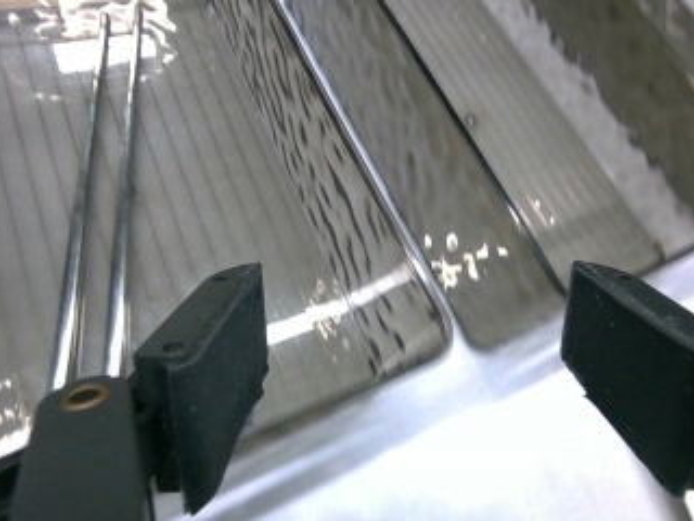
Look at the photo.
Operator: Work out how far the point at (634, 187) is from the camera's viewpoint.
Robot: The z-distance from the camera to the point at (634, 187) is 27.8 cm.
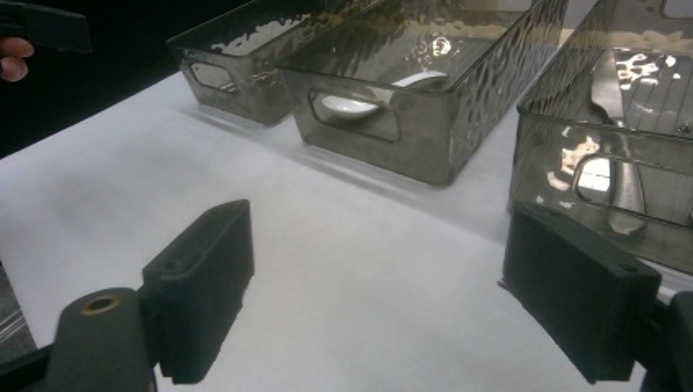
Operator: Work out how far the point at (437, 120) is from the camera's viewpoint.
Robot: The z-distance from the camera to the point at (437, 120) is 21.6 cm.
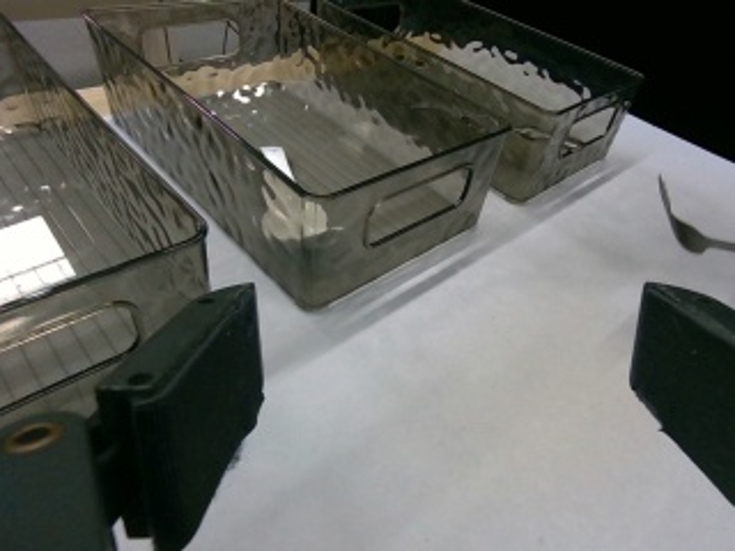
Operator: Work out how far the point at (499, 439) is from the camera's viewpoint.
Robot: The z-distance from the camera to the point at (499, 439) is 23.0 cm.
